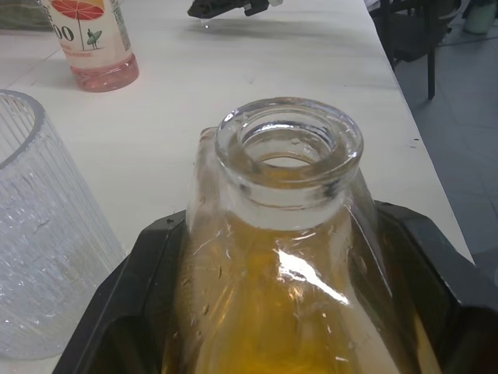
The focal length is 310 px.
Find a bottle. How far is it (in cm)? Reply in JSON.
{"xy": [89, 27], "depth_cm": 25.5}
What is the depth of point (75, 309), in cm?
12.5
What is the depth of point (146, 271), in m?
0.07
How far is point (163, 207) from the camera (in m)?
0.19
